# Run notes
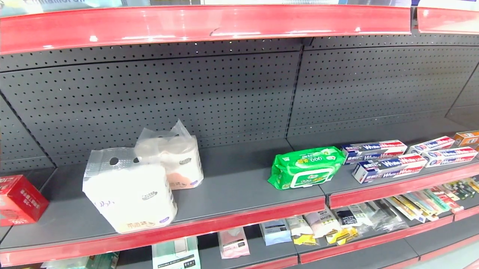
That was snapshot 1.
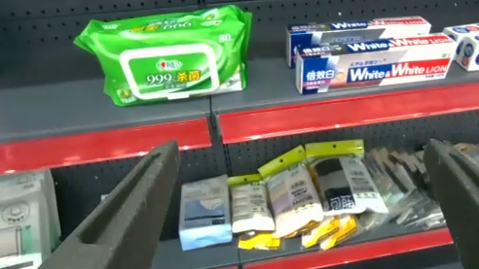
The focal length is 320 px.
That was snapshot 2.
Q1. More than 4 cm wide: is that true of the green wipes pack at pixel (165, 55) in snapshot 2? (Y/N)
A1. Y

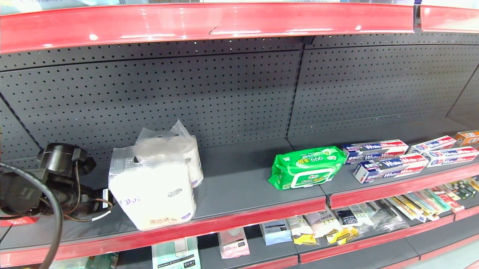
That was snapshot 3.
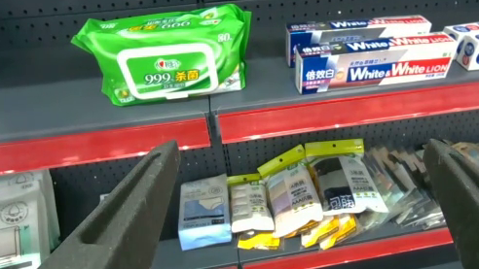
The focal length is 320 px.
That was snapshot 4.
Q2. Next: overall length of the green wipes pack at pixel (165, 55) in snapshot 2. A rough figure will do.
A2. 18 cm

